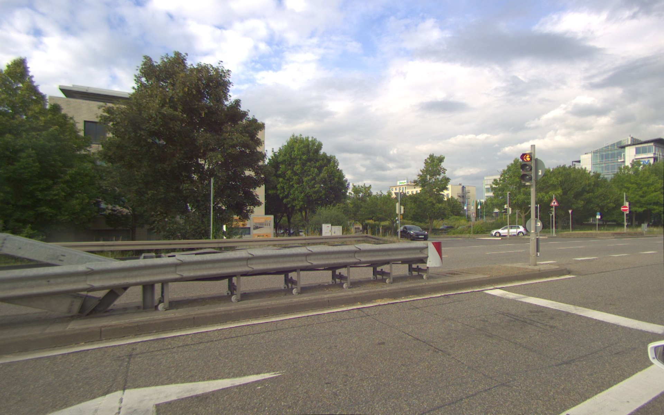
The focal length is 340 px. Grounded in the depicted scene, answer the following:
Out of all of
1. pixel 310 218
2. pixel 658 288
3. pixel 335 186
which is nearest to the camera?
pixel 658 288

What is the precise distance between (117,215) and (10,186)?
926cm

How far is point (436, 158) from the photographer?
56.5m

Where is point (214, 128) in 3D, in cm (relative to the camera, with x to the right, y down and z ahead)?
(-625, -409, 1779)

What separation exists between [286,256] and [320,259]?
56cm

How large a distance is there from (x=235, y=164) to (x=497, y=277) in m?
13.3

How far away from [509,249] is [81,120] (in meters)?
38.8

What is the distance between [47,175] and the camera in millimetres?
20226

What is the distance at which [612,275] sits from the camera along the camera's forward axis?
851cm

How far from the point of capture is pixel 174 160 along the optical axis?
16178 mm

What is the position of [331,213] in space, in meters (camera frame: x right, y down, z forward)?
(-0.31, 0.30, 35.67)

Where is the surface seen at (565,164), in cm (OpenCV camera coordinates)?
(4312, -824, 6357)

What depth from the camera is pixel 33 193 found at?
775 inches

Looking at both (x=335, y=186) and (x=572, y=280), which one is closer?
(x=572, y=280)

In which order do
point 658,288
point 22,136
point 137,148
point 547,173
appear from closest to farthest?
point 658,288, point 137,148, point 22,136, point 547,173

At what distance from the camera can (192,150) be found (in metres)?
17.0

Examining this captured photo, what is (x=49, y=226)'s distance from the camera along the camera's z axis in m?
20.5

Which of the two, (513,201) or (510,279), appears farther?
(513,201)

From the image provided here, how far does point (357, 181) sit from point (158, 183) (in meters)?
63.5

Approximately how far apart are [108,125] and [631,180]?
8179 cm

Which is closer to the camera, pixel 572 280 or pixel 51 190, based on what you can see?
pixel 572 280

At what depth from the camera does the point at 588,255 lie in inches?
508

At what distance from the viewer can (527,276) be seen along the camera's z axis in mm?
8062
